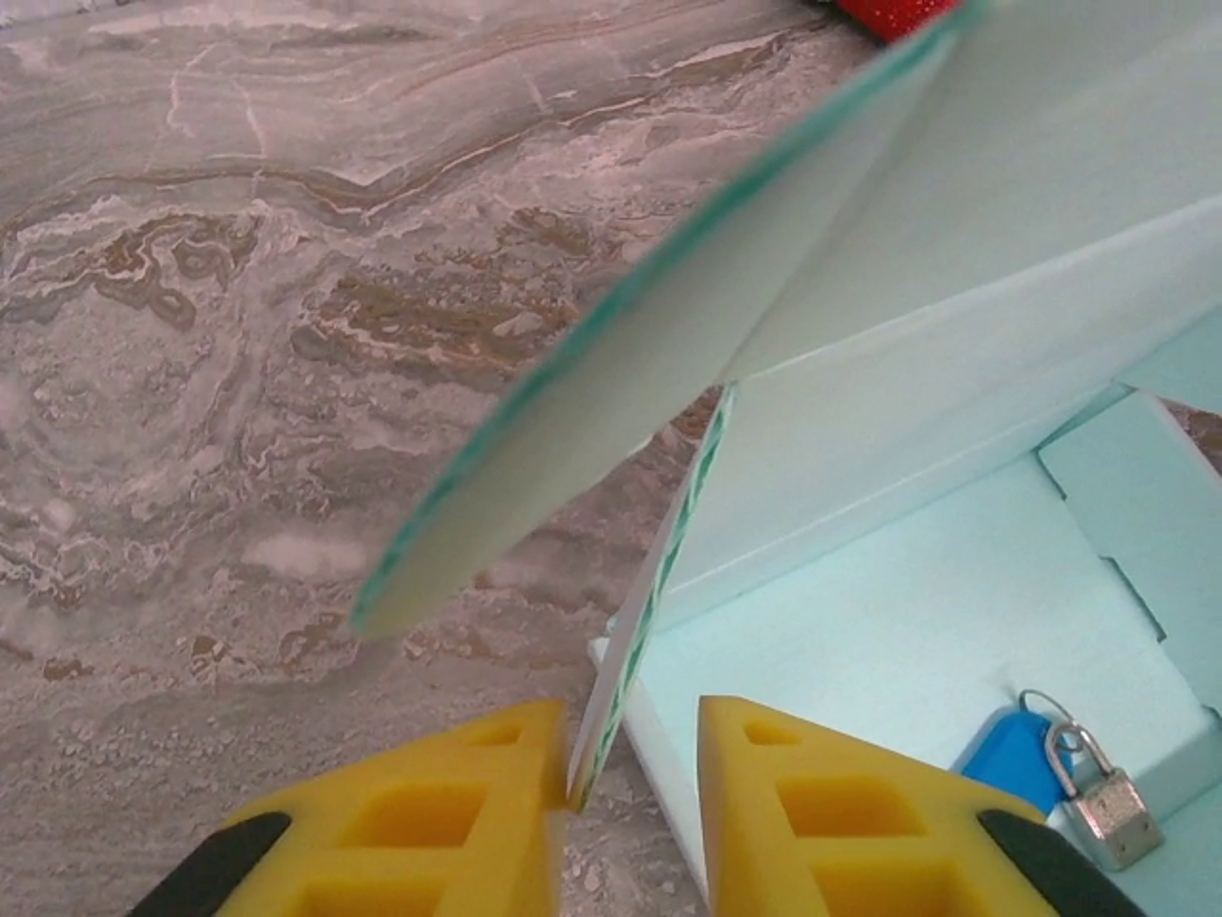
the small padlock at x=1110, y=816 width, estimated:
1.7 cm
depth at the small padlock at x=1110, y=816:
19.1 cm
